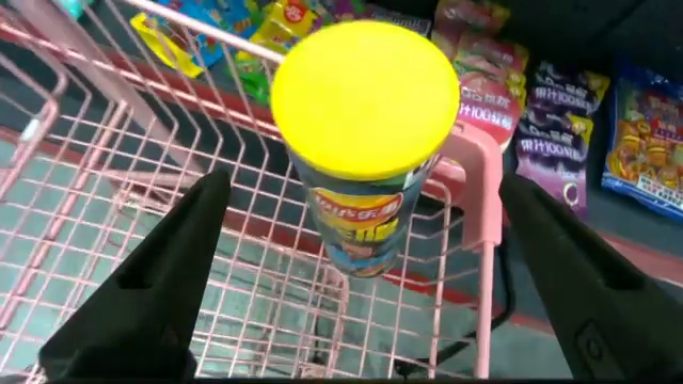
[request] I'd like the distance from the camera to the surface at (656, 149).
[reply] Roughly 49.8cm
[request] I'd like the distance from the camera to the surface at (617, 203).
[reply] Roughly 48.9cm
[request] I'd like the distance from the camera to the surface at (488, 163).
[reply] Roughly 22.8cm
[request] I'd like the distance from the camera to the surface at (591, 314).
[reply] Roughly 7.8cm
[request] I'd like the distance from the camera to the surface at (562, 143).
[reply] Roughly 50.3cm
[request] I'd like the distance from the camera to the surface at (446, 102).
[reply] Roughly 12.5cm
